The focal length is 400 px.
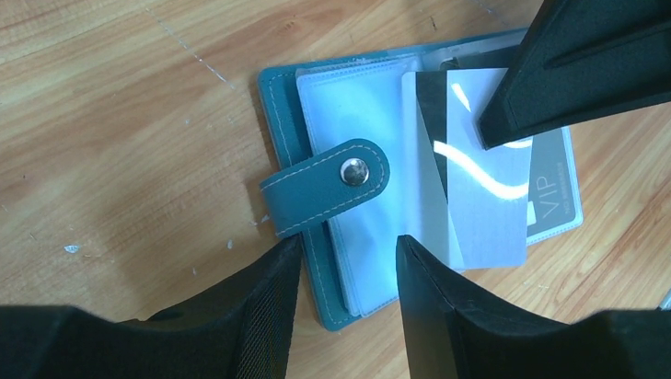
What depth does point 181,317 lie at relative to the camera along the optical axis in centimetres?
7.2

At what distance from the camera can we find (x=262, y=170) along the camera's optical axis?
0.148m

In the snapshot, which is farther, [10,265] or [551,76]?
[551,76]

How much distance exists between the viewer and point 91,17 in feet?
0.409

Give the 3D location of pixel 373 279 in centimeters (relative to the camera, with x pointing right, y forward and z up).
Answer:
(1.5, 16.2, -3.7)

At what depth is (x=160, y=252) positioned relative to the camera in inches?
5.29

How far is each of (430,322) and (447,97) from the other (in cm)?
10.4

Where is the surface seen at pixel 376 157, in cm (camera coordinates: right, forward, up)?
(1.4, 13.6, 1.1)

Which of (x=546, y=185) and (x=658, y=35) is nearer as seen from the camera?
(x=658, y=35)

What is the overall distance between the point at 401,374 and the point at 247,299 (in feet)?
0.393

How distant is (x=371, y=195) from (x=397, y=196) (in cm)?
3.2

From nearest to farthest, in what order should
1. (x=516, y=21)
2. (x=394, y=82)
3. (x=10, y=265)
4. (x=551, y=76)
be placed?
(x=10, y=265) → (x=551, y=76) → (x=394, y=82) → (x=516, y=21)

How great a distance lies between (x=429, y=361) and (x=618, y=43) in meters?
0.120

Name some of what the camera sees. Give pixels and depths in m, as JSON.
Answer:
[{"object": "grey VIP card", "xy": [553, 196], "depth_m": 0.185}, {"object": "white credit card", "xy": [484, 214], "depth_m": 0.169}]

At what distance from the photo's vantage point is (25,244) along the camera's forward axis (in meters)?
0.119

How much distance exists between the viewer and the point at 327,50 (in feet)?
0.519

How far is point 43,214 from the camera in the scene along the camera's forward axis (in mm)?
121

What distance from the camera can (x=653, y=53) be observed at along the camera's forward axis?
12.8 cm
